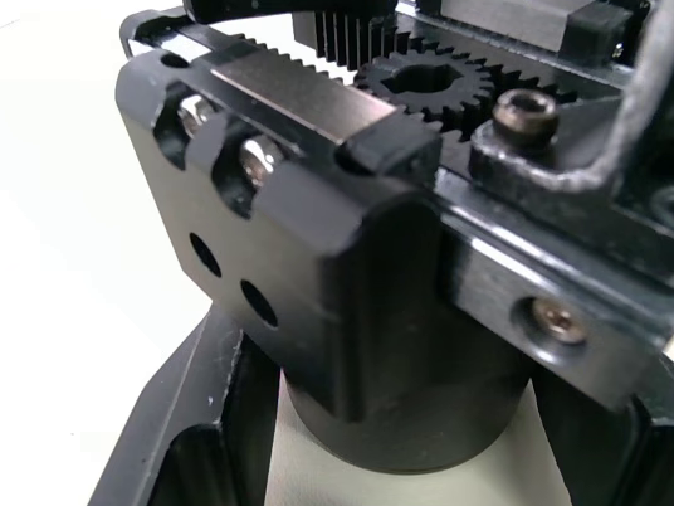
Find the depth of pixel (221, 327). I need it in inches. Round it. About 3 inches
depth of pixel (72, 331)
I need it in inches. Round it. About 4 inches
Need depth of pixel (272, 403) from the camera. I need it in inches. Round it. About 3 inches
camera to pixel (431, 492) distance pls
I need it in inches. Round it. About 3 inches
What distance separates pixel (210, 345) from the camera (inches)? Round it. About 3 inches
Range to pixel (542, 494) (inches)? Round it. About 3 inches
